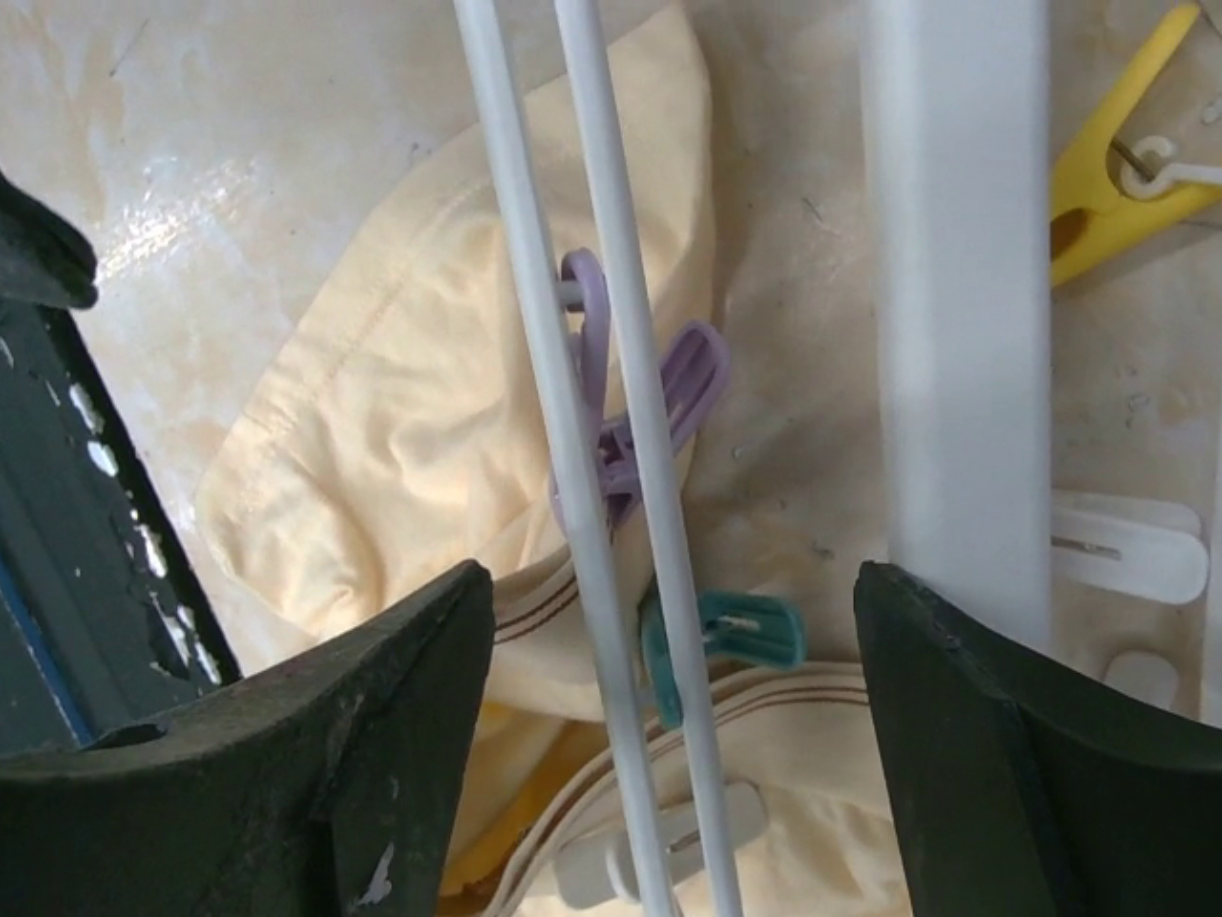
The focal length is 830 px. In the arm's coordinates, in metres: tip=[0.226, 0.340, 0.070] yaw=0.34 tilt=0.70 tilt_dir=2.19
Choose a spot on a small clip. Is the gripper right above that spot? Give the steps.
Small clip: pixel (753, 635)
Where the gripper would land: (735, 503)
Offset right in the image ≈ 0.008 m
Offset up in the image ≈ -0.026 m
Image right, in the arm's axes = (cos(yaw), sin(yaw)) = (cos(0.34), sin(0.34)) = (0.943, 0.333)
Image up, in the arm's axes = (-sin(yaw), cos(yaw)) = (-0.333, 0.943)
Move = offset right * image right + offset up * image up = 0.008 * (0.943, 0.333) + (-0.026) * (-0.333, 0.943) = (0.016, -0.022) m
Goal = tip + move = (0.226, 0.340) + (0.016, -0.022) = (0.242, 0.318) m
Distance to move = sqrt(0.016^2 + (-0.022)^2) = 0.027 m
Lined up (within 0.02 m)? 0.027 >= 0.02, so no
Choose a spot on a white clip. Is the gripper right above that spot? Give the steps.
White clip: pixel (596, 879)
Where the gripper would land: (735, 503)
Offset right in the image ≈ -0.026 m
Offset up in the image ≈ -0.086 m
Image right, in the arm's axes = (cos(yaw), sin(yaw)) = (cos(0.34), sin(0.34)) = (0.943, 0.333)
Image up, in the arm's axes = (-sin(yaw), cos(yaw)) = (-0.333, 0.943)
Move = offset right * image right + offset up * image up = -0.026 * (0.943, 0.333) + (-0.086) * (-0.333, 0.943) = (0.004, -0.090) m
Goal = tip + move = (0.226, 0.340) + (0.004, -0.090) = (0.230, 0.250) m
Distance to move = sqrt(0.004^2 + (-0.090)^2) = 0.090 m
Lined up (within 0.02 m)? 0.090 >= 0.02, so no
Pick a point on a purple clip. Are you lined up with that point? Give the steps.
Purple clip: pixel (697, 352)
Where the gripper would land: (735, 503)
Offset right in the image ≈ -0.002 m
Offset up in the image ≈ 0.039 m
Image right, in the arm's axes = (cos(yaw), sin(yaw)) = (cos(0.34), sin(0.34)) = (0.943, 0.333)
Image up, in the arm's axes = (-sin(yaw), cos(yaw)) = (-0.333, 0.943)
Move = offset right * image right + offset up * image up = -0.002 * (0.943, 0.333) + 0.039 * (-0.333, 0.943) = (-0.015, 0.036) m
Goal = tip + move = (0.226, 0.340) + (-0.015, 0.036) = (0.211, 0.376) m
Distance to move = sqrt((-0.015)^2 + 0.036^2) = 0.039 m
Lined up (within 0.02 m)? 0.039 >= 0.02, so no
